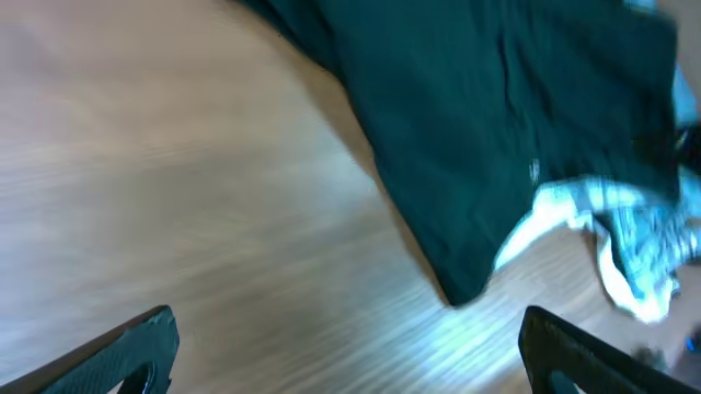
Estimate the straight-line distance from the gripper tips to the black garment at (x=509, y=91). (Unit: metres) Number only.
0.354

